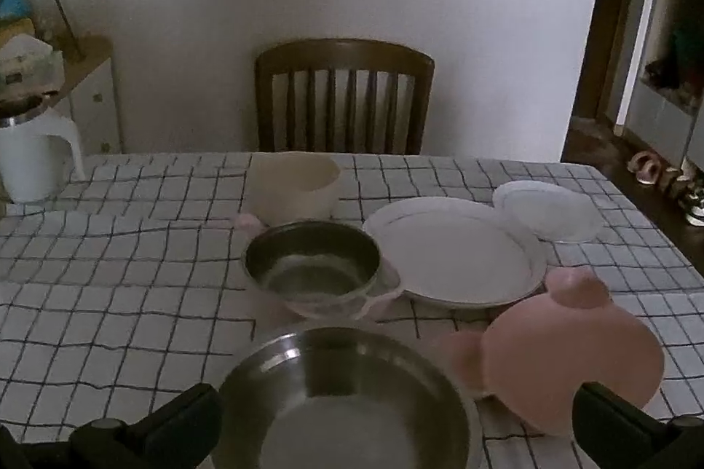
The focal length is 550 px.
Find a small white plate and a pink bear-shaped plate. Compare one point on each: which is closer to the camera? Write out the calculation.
Small white plate: at (559, 215), depth: about 73.5 cm
Pink bear-shaped plate: at (568, 336), depth: about 51.6 cm
Depths: 51.6 < 73.5
Answer: pink bear-shaped plate
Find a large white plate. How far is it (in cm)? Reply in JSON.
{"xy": [459, 254], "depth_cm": 62.9}
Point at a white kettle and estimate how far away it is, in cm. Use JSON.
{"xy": [25, 129], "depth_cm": 56.4}
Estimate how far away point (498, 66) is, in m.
1.428
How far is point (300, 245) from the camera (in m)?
0.522
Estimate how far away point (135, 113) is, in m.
1.338
